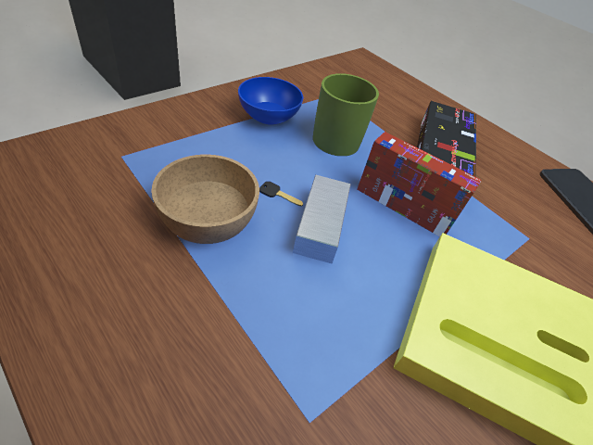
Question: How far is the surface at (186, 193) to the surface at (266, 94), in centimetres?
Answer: 23 cm

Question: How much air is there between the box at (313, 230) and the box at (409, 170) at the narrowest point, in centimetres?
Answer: 3 cm

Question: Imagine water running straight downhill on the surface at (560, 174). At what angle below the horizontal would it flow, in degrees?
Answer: 0 deg

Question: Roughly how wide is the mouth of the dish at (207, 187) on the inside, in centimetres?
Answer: 10 cm

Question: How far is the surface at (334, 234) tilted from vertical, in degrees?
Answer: 90 deg

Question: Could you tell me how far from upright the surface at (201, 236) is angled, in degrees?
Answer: 13 deg

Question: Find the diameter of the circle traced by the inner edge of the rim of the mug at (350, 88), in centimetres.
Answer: 7 cm

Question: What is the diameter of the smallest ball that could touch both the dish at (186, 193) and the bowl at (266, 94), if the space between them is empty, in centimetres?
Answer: 11 cm

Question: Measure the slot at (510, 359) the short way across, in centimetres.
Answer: 2 cm

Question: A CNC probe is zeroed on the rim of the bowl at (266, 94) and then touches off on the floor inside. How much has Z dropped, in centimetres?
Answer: 3 cm

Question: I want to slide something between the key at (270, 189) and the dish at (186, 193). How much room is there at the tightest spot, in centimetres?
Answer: 2 cm

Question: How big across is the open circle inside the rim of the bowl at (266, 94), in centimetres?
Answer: 9 cm

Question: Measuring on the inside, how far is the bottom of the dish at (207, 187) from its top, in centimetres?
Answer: 3 cm

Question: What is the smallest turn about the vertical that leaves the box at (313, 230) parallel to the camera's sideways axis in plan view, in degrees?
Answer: 77 deg

